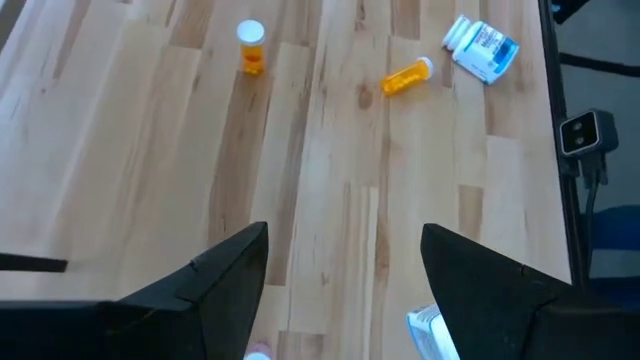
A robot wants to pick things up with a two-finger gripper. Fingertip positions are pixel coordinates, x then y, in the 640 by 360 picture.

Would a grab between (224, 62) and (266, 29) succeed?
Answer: Yes

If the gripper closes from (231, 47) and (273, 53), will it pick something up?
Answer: Yes

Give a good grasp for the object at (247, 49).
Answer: [[231, 50], [273, 51]]

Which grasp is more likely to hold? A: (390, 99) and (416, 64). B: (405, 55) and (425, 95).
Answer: B

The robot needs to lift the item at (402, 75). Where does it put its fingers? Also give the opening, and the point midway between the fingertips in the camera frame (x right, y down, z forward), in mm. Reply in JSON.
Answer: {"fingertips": [[397, 66], [413, 94]], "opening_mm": 41, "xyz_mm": [102, -125, 396]}

